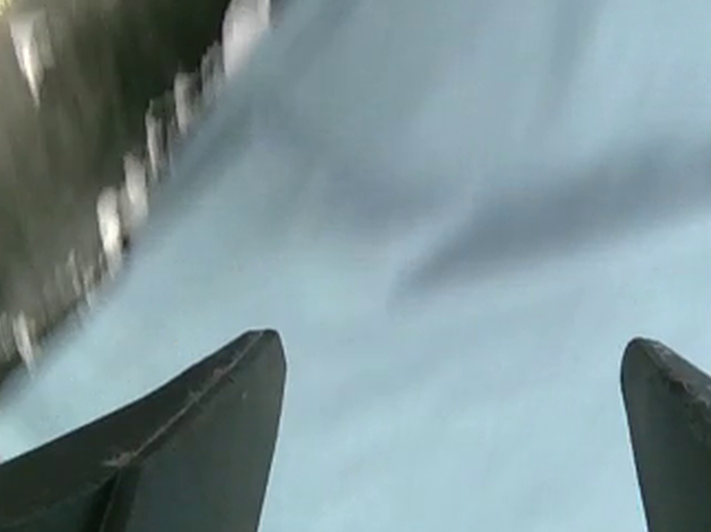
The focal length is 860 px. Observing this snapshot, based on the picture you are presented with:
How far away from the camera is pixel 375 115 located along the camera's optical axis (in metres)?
0.23

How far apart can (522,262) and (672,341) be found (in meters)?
0.06

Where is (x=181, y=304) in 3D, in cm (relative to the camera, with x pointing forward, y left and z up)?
(23.3, 4.5, -1.0)

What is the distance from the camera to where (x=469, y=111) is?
9.15 inches

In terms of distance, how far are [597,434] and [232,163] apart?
149 mm

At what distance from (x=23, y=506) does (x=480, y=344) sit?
0.19m

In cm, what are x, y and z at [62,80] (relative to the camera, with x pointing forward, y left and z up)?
(20.9, 6.8, 4.4)

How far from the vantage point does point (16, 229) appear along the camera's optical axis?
21.8 centimetres

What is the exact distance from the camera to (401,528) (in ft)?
0.90

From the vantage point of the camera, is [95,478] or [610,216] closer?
[95,478]

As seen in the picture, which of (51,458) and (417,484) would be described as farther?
(417,484)

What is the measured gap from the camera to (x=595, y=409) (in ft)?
0.90

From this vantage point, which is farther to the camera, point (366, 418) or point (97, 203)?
point (366, 418)

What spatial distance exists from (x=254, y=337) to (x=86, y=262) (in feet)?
0.32

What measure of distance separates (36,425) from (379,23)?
0.14 meters

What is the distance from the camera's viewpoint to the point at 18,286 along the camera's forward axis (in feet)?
0.73

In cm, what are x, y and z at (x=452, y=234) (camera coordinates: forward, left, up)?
(24.3, -2.8, 0.9)

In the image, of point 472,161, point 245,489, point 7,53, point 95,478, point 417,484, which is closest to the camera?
point 95,478

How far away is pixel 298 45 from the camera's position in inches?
8.54

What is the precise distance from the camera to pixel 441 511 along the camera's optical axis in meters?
0.28

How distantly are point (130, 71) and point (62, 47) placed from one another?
16 millimetres

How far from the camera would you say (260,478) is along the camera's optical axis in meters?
0.14

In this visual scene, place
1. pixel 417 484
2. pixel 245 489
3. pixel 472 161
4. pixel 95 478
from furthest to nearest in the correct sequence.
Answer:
pixel 417 484 > pixel 472 161 > pixel 245 489 > pixel 95 478
